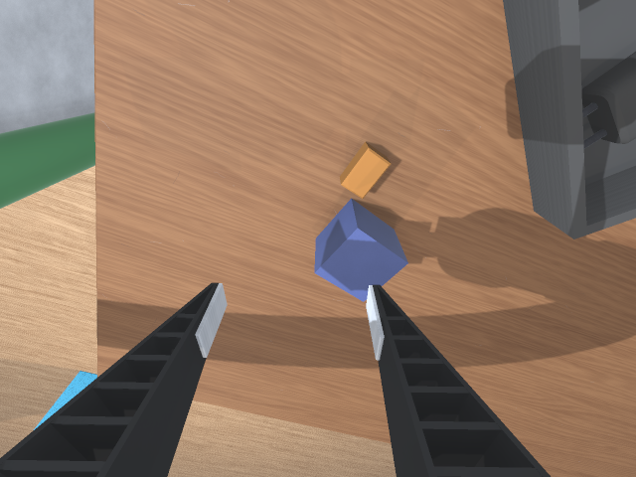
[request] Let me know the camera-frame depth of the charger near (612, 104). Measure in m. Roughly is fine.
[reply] Estimated at 0.15 metres.
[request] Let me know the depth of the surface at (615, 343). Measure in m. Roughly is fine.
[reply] Estimated at 0.29 metres.
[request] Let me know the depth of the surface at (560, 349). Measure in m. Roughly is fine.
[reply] Estimated at 0.29 metres.
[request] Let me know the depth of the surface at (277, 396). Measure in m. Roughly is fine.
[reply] Estimated at 0.35 metres.
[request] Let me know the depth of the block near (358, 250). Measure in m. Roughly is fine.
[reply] Estimated at 0.18 metres.
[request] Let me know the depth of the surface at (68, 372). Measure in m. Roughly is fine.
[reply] Estimated at 1.51 metres.
